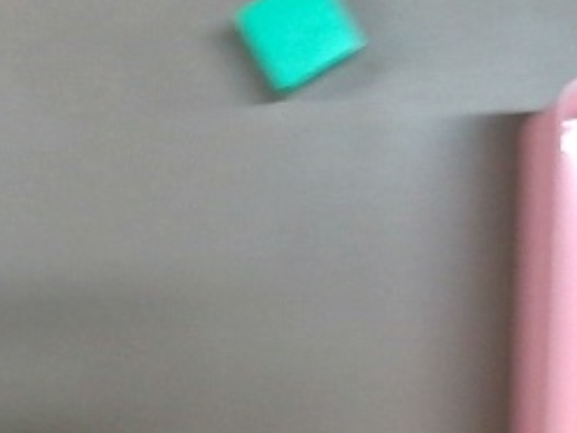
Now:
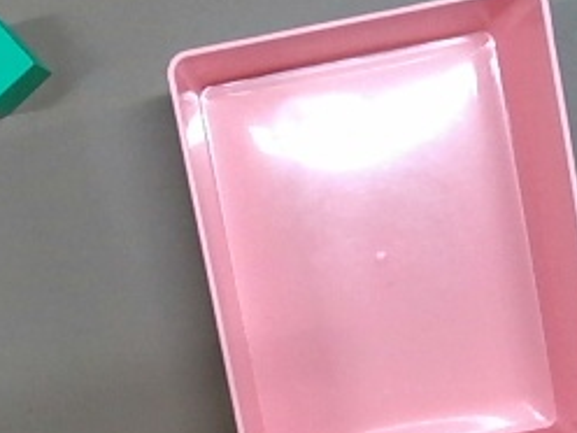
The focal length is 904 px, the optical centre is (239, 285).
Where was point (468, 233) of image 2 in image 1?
out of view
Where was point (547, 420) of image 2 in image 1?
out of view
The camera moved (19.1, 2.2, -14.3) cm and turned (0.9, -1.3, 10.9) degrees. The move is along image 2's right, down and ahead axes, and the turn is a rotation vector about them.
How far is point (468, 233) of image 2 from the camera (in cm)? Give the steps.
Match in image 1: out of view, so can't triangulate
Depth ~ 66.5 cm
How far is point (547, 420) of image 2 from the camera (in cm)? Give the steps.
Match in image 1: out of view, so can't triangulate
Depth ~ 67.7 cm
